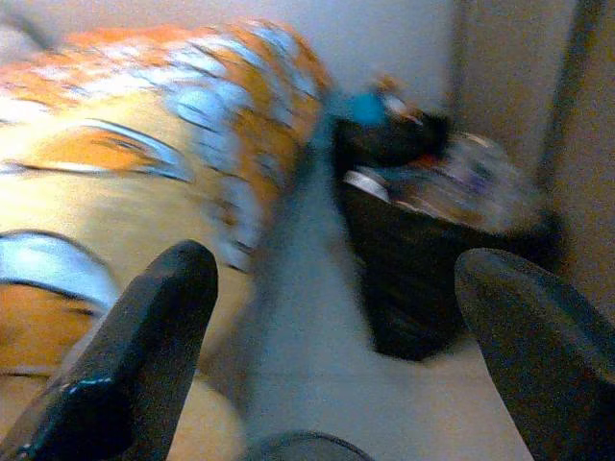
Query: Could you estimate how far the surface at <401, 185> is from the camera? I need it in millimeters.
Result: 874
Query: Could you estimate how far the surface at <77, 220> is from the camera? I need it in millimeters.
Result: 385
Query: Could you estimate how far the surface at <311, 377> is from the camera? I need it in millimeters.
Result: 831
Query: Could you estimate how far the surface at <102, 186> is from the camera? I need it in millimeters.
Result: 428
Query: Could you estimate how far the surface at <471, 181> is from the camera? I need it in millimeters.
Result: 768
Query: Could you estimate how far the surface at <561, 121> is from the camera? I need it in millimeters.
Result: 705
